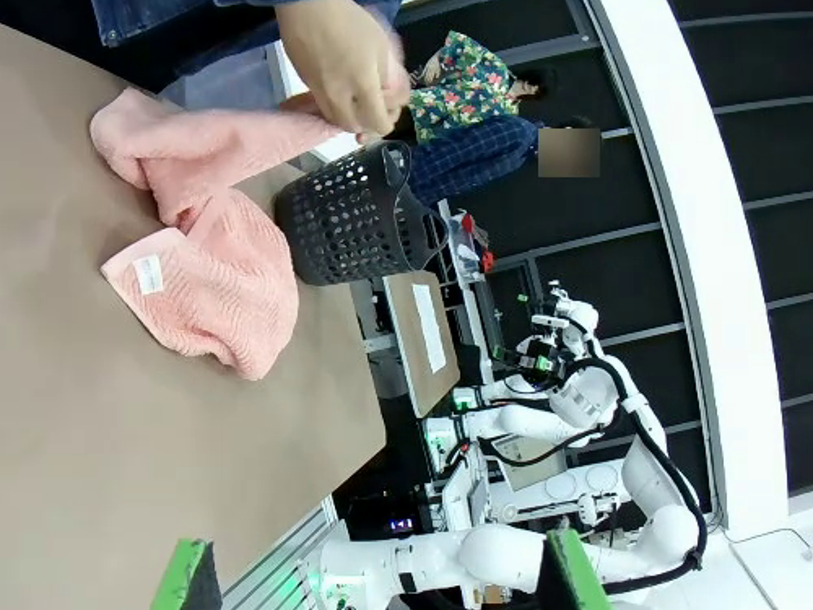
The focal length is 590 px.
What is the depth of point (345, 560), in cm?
111.1
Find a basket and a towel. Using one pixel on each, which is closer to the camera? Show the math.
Basket: pixel (353, 222), depth ≈ 91.1 cm
Towel: pixel (208, 282), depth ≈ 61.4 cm
Comparison: 61.4 < 91.1
Closer: towel
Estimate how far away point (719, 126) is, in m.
3.88
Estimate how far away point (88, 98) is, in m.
0.52
